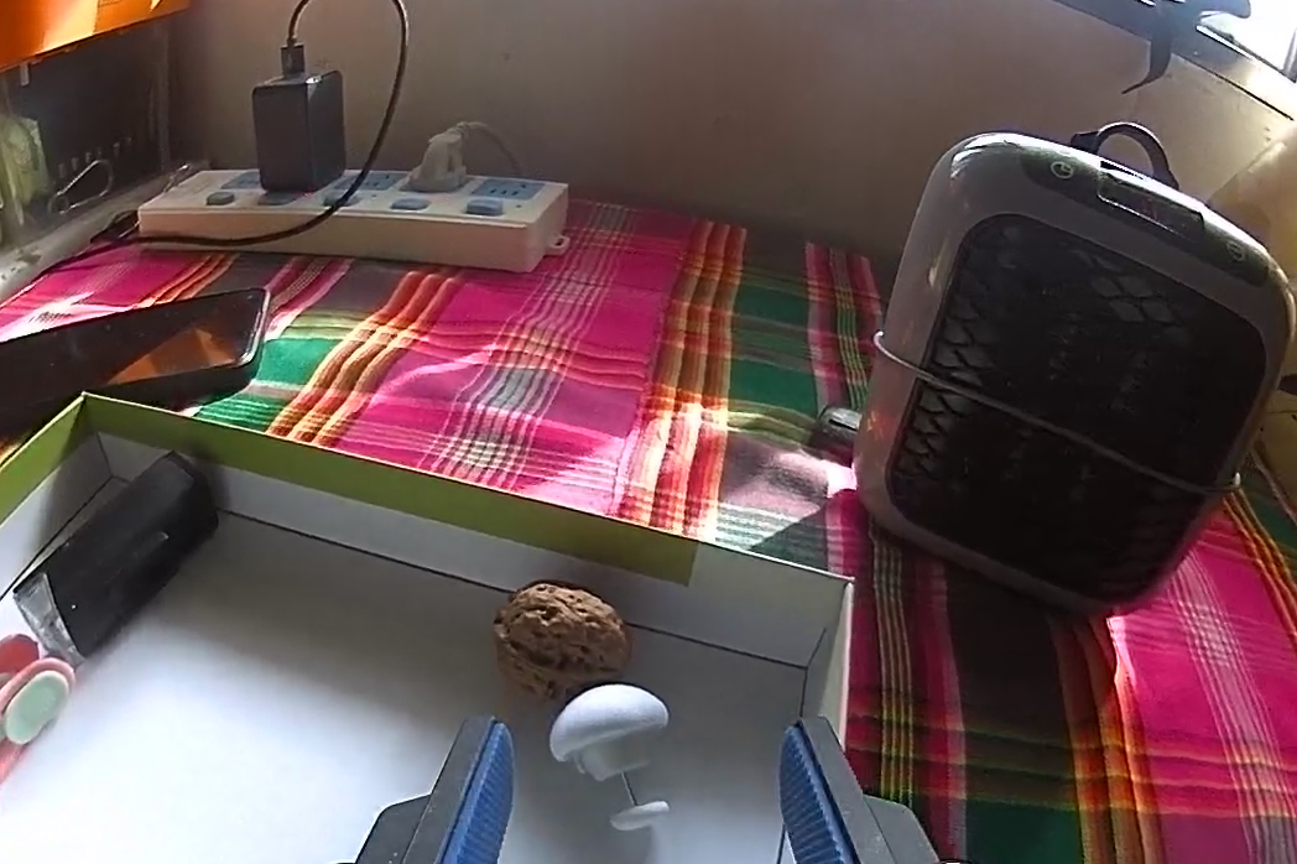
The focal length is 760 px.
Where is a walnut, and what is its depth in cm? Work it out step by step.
Position in the image: (558, 640)
Edges: (497, 662), (616, 613)
Apparent span = sqrt((616 - 497)^2 + (662 - 613)^2) = 129 px
Actual span: about 2.9 cm
Distance = focal length * actual span / apparent span = 760 * 2.9 / 129 = 17.1 cm
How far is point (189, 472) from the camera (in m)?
0.187
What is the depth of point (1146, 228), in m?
0.147
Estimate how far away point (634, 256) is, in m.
0.378
